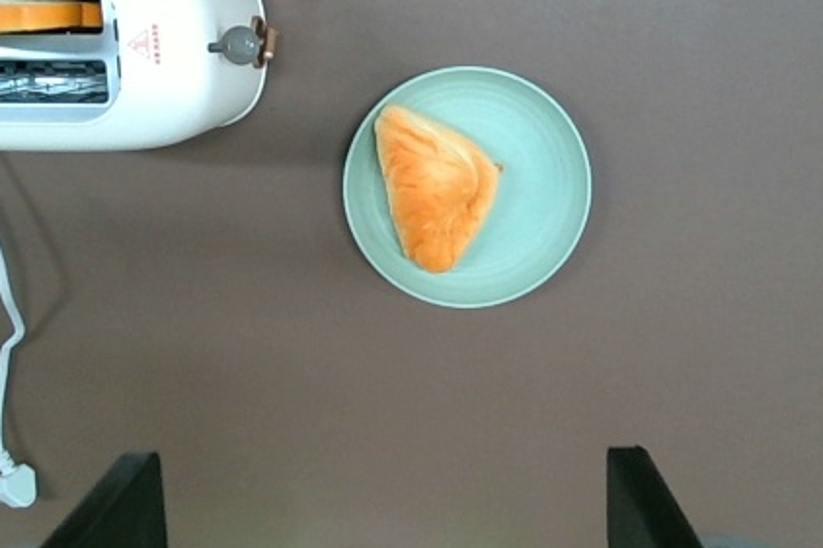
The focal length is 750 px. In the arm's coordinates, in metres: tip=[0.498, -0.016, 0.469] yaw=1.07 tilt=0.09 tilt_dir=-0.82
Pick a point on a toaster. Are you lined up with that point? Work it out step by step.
Toaster: pixel (168, 51)
Spot straight below the gripper: (445, 132)
Offset right in the image ≈ -0.160 m
Offset up in the image ≈ 0.072 m
Image right, in the arm's axes = (cos(yaw), sin(yaw)) = (cos(1.07), sin(1.07)) = (0.480, 0.877)
Image up, in the arm's axes = (-sin(yaw), cos(yaw)) = (-0.877, 0.480)
Move = offset right × image right + offset up × image up = -0.160 × (0.480, 0.877) + 0.072 × (-0.877, 0.480) = (-0.140, -0.106) m
Target = tip + move = (0.498, -0.016) + (-0.140, -0.106) = (0.358, -0.122) m
Length of the move = √((-0.140)² + (-0.106)²) = 0.176 m
Lined up (within 0.02 m)? 0.176 ≥ 0.02, so no
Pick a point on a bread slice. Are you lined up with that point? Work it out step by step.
Bread slice: pixel (441, 182)
Spot straight below the gripper: (445, 132)
Offset right in the image ≈ -0.003 m
Offset up in the image ≈ -0.035 m
Image right, in the arm's axes = (cos(yaw), sin(yaw)) = (cos(1.07), sin(1.07)) = (0.480, 0.877)
Image up, in the arm's axes = (-sin(yaw), cos(yaw)) = (-0.877, 0.480)
Move = offset right × image right + offset up × image up = -0.003 × (0.480, 0.877) + (-0.035) × (-0.877, 0.480) = (0.029, -0.019) m
Target = tip + move = (0.498, -0.016) + (0.029, -0.019) = (0.527, -0.035) m
Length of the move = √(0.029² + (-0.019)²) = 0.035 m
Lined up (within 0.02 m)? 0.035 ≥ 0.02, so no
